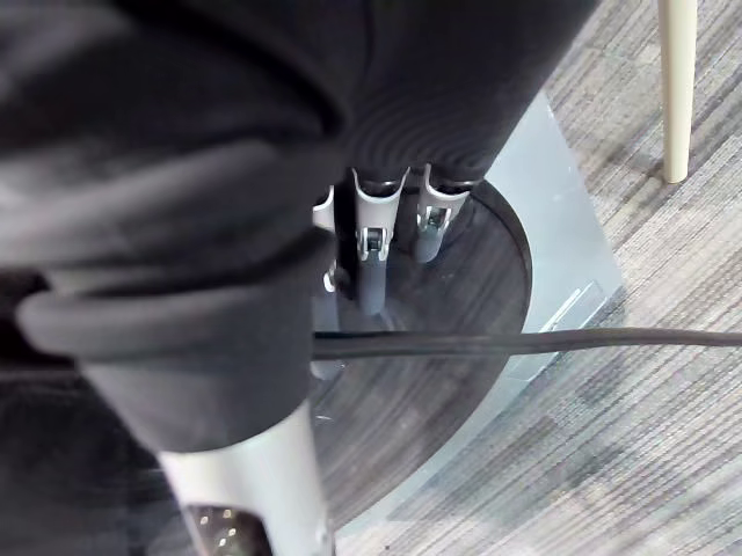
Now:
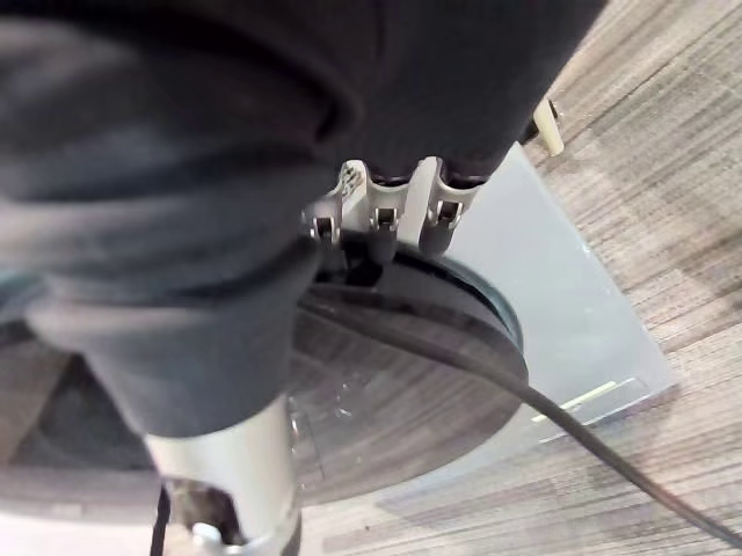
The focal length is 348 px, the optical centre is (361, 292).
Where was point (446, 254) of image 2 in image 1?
hidden
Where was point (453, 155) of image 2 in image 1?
on the gripper
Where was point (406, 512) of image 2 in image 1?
[422, 512]
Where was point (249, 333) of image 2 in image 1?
on the gripper
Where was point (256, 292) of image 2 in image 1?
on the gripper
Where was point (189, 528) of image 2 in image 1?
on the gripper
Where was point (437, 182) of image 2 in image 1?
on the gripper
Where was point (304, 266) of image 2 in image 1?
on the gripper
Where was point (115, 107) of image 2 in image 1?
on the gripper
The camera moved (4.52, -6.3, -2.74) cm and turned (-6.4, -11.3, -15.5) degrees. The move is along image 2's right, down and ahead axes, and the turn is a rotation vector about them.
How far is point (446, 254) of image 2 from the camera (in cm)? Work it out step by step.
Match in image 1: hidden, so can't triangulate
Estimated depth ≈ 19.4 cm
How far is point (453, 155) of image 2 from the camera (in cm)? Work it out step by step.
Match in image 1: it moves with the camera, so can't triangulate
Estimated depth ≈ 7.6 cm
